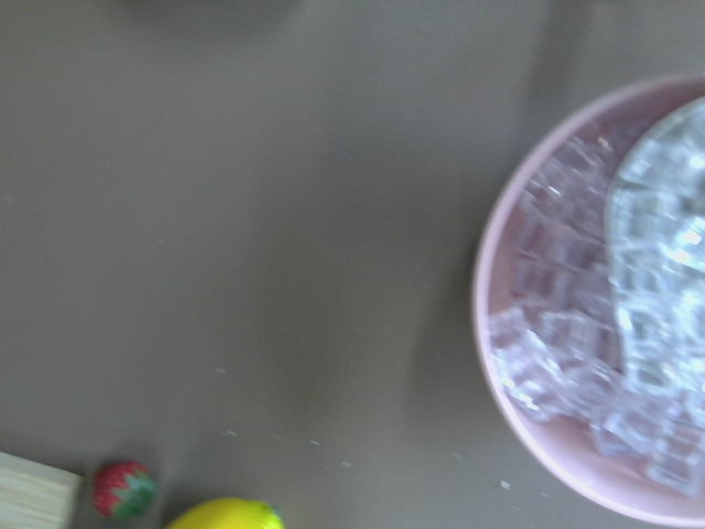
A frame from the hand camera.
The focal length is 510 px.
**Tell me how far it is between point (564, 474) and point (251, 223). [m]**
~0.215 meters

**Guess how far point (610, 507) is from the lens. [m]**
~0.219 meters

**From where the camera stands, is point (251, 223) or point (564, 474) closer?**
Point (564, 474)

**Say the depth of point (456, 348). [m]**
~0.315 meters

